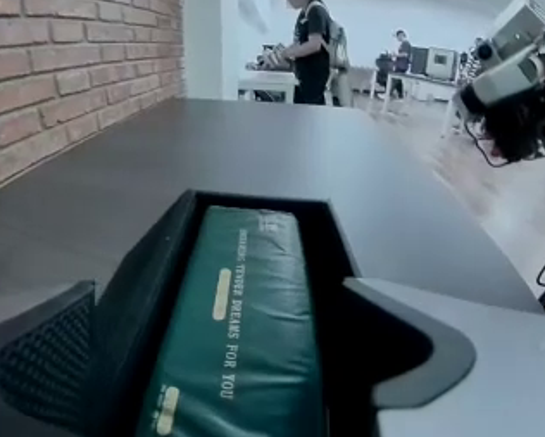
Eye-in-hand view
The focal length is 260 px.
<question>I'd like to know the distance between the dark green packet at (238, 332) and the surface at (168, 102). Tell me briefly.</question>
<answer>Around 99.0 centimeters, point to point.</answer>
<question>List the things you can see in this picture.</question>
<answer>A green packet in a black container on a dark table, a brick wall, people, white tables and some robotic equipment.</answer>
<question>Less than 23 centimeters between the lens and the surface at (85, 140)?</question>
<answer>No</answer>
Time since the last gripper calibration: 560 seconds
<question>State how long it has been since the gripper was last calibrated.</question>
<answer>It has been 560 seconds since the gripper was last calibrated.</answer>
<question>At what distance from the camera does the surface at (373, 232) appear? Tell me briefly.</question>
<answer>I'd estimate 34.3 centimeters.</answer>
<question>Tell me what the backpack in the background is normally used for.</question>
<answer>Carrying belongings on the back</answer>
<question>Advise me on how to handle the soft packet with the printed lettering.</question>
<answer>Grip it gently by its sides and lift it straight up so the wrapping doesn't get crushed or torn.</answer>
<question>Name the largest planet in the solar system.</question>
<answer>Jupiter</answer>
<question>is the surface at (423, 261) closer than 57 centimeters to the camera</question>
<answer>Yes</answer>
